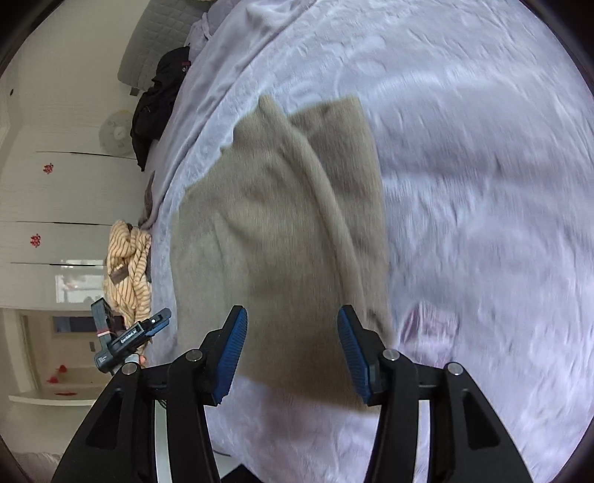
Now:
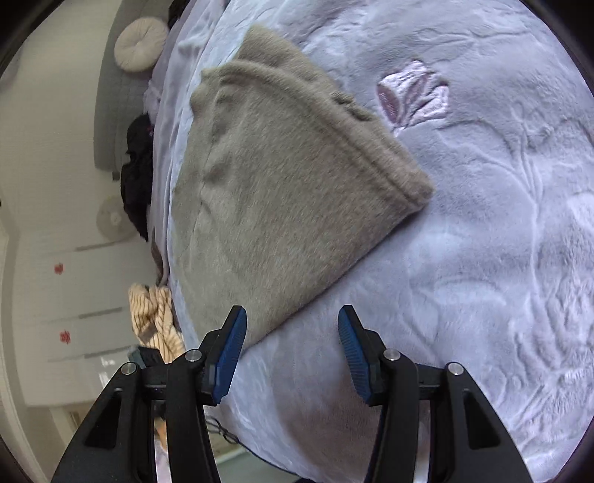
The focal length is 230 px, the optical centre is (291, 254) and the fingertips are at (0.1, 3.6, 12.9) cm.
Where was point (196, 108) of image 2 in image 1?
[241, 139]
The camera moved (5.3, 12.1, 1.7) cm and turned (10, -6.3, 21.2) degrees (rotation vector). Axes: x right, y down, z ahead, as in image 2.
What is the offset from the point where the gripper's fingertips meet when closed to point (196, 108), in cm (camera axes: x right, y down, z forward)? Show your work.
Same point in image 1: (241, 139)
Lens distortion: too large to triangulate
Estimated depth: about 22.4 cm
Right of the camera: about -11.8 cm
Down from the camera: about -18.1 cm
From the fingertips = (right, down, depth) - fingertips = (-11.8, -18.1, 22.4) - (0.1, 3.6, 12.9) = (-11.9, -21.7, 9.5) cm
Between the fingers? no
